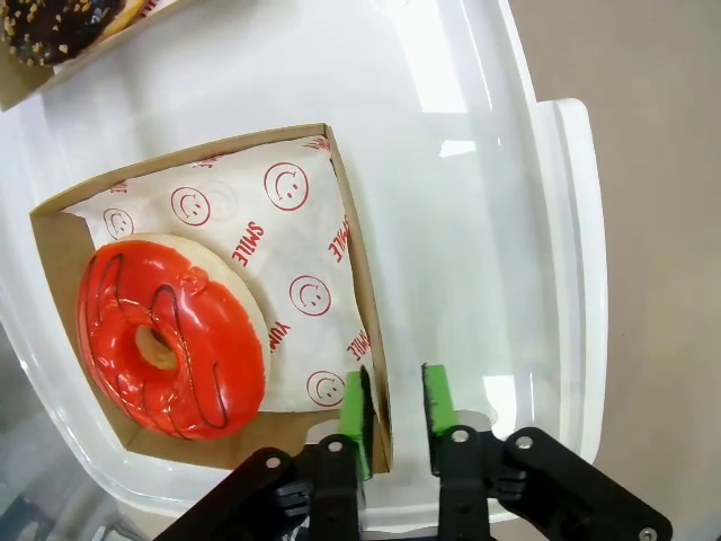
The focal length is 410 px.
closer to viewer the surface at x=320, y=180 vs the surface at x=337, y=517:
The surface at x=337, y=517.
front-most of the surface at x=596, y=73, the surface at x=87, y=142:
The surface at x=596, y=73.
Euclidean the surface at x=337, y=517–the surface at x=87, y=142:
17.3 cm.
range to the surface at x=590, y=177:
12.9 cm.
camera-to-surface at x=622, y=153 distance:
13.2 cm.
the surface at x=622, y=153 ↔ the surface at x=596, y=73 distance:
3.3 cm.
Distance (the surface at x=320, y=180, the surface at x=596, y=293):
11.6 cm.
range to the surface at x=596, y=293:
14.3 cm.
